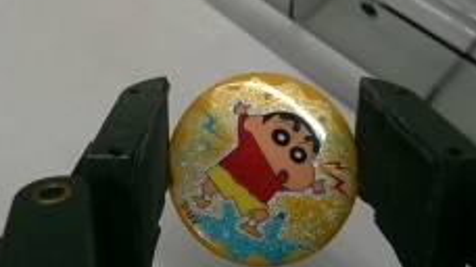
- The round badge less wide than 9 cm?
- Yep
